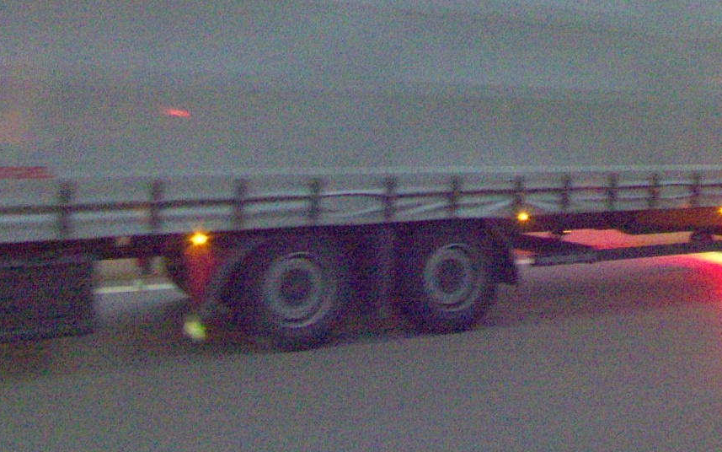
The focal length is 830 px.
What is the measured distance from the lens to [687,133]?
24.7ft

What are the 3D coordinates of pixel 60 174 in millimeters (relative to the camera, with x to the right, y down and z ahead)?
(-1815, -312, 5184)

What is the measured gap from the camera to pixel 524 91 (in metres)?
6.61

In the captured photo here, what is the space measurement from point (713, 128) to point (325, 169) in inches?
161

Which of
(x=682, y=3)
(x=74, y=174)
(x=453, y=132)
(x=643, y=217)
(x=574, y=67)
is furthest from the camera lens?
(x=643, y=217)

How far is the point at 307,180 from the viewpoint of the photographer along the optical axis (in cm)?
590

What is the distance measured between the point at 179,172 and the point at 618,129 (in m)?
3.86

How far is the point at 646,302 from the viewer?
8.07 m

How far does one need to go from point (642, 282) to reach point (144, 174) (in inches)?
243

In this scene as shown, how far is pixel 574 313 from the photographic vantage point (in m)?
7.31

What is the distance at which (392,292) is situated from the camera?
340 inches

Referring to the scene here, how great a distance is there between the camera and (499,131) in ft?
21.6

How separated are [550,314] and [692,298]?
202 centimetres

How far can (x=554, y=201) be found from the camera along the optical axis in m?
6.83

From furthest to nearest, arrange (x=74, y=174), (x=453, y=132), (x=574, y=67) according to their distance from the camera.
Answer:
(x=574, y=67), (x=453, y=132), (x=74, y=174)

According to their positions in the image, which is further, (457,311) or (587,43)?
(457,311)

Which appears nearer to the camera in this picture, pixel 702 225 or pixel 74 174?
pixel 74 174

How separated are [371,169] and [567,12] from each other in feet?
7.38

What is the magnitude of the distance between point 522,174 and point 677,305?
2409 mm

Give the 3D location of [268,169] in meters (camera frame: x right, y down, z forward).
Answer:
(-0.62, -0.37, 5.75)

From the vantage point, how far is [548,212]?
22.4 feet

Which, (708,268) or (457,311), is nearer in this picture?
(457,311)

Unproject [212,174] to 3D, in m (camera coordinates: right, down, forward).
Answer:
(-0.97, -0.34, 5.58)
